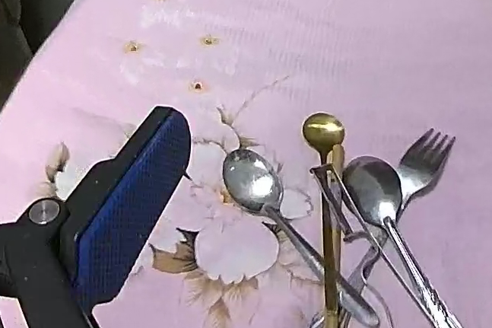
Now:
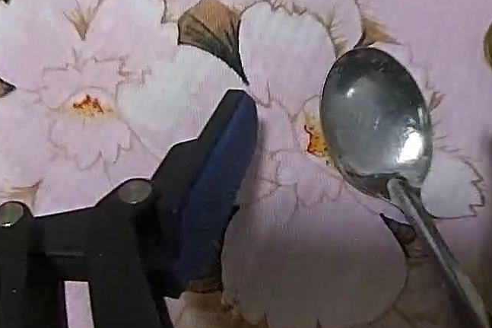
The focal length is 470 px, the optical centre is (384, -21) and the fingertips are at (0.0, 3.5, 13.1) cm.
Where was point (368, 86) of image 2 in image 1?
[242, 166]
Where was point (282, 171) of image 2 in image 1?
[215, 213]
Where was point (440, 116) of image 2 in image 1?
[283, 173]
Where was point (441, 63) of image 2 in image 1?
[281, 148]
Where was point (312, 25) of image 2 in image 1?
[214, 146]
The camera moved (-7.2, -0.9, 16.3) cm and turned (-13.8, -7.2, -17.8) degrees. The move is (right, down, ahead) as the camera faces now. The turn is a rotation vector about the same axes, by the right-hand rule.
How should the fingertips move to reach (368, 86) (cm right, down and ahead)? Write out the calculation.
Match in image 1: (242, 166)
Lens distortion: too large to triangulate
Depth ≈ 14.0 cm
Right of the camera = (x − centre x) × depth / focal length = (368 − 384) × 14.0 / 470 = -0.5 cm
Down from the camera = (y − centre y) × depth / focal length = (86 − (-21)) × 14.0 / 470 = 3.2 cm
From the fingertips = (right, down, depth) − fingertips = (-0.5, 3.2, 14.0) − (0.0, 3.5, 13.1) = (-0.5, -0.3, 0.9) cm
Between the fingers? maybe
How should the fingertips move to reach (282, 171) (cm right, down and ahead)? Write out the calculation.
Match in image 1: (215, 213)
Lens distortion: too large to triangulate
Depth ≈ 12.5 cm
Right of the camera ≈ -2.9 cm
Down from the camera ≈ 5.5 cm
From the fingertips = (right, down, depth) − fingertips = (-2.9, 5.5, 12.5) − (0.0, 3.5, 13.1) = (-2.9, 2.0, -0.6) cm
Between the fingers? no
